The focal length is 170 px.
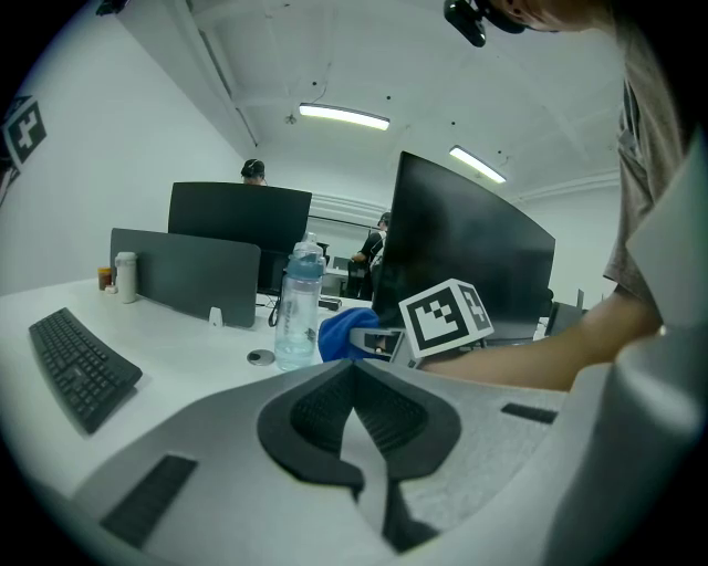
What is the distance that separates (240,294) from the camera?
1.359 feet

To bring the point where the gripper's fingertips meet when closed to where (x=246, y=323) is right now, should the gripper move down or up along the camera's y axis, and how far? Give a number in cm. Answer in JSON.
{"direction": "down", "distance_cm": 7.3}

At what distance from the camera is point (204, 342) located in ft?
1.047

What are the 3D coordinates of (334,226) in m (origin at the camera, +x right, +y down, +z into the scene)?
(-0.425, -1.210, 3.629)

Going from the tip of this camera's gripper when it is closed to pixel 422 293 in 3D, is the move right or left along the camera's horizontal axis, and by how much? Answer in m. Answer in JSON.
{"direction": "right", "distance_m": 0.068}

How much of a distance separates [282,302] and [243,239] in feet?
1.311

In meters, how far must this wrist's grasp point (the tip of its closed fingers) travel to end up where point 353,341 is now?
0.163

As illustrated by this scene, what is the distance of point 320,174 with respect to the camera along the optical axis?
10.162 ft

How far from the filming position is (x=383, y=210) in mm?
3094

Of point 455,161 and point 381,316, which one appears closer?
point 381,316

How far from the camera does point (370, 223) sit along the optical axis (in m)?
3.630

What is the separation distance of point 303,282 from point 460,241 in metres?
0.315

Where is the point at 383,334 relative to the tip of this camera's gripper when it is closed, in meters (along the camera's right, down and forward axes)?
(0.032, 0.020, 0.106)

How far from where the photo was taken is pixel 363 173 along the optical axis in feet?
10.460

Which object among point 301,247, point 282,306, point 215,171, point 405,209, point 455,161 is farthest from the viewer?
point 455,161

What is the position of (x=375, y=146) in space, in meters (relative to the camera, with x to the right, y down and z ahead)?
(0.432, -2.638, 2.768)

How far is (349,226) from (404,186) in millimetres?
3573

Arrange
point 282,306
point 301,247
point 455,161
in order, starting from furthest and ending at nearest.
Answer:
point 455,161, point 301,247, point 282,306

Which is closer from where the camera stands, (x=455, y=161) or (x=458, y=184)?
(x=458, y=184)

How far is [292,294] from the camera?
30.3 centimetres

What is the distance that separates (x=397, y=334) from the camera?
0.200 m

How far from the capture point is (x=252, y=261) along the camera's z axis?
40.6 cm

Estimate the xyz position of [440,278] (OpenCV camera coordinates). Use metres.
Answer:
(0.167, -0.004, 0.299)

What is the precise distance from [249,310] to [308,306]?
0.770ft

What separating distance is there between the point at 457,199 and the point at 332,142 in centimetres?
365.8

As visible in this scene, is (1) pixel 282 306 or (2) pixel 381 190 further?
(2) pixel 381 190

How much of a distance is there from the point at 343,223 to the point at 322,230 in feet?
1.622
